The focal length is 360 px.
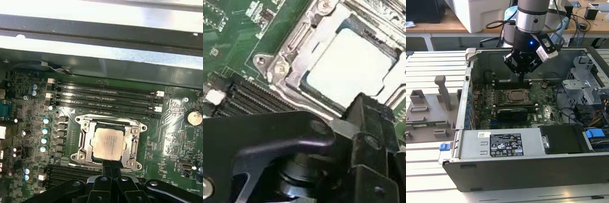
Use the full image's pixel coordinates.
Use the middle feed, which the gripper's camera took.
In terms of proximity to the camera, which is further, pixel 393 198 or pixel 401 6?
pixel 401 6

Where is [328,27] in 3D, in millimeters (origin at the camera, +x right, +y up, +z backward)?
(14, 43, -216)

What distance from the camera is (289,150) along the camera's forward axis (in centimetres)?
10.3

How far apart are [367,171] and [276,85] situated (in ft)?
0.482

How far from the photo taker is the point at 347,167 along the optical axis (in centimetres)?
11.2

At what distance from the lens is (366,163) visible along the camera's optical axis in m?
0.108

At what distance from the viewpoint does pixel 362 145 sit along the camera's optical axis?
11.8 cm

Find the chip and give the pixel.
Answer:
(350, 66)

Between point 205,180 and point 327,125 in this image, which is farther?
point 327,125

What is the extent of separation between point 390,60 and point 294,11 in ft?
0.212

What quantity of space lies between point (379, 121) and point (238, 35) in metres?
0.119

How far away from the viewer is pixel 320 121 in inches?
4.66

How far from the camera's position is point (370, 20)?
0.712 ft

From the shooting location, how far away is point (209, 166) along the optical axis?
8.1 centimetres

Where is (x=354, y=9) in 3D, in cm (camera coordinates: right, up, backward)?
(3.0, 5.3, -21.4)

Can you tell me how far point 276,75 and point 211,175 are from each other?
0.517ft

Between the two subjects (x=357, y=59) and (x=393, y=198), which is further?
(x=357, y=59)

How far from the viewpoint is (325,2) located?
21.0 cm
